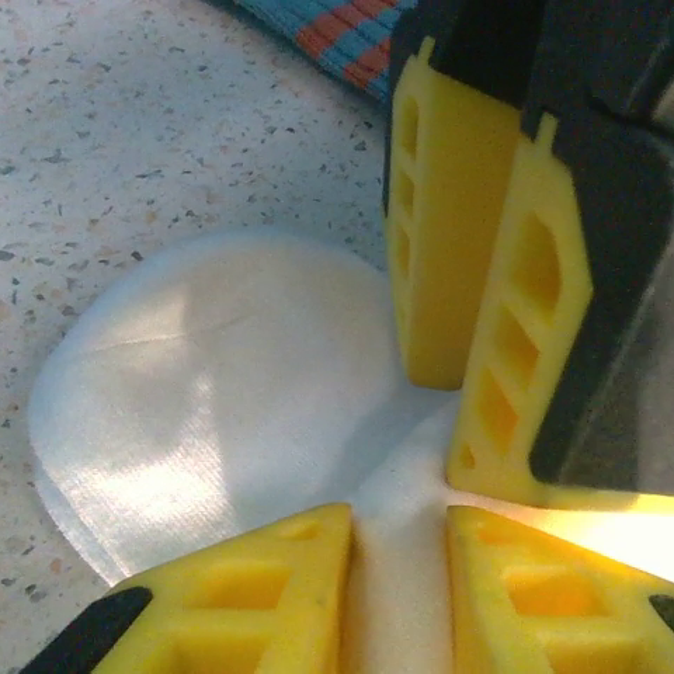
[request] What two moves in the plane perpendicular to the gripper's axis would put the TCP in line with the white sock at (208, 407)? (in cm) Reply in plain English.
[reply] The alignment correction needed for the white sock at (208, 407) in the gripper's frame is 3.6 centimeters to the left and 1.3 centimeters up.
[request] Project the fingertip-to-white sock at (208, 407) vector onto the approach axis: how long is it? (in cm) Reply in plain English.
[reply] In the gripper's forward direction, the gap from the tips to the white sock at (208, 407) measures 1.9 centimeters.
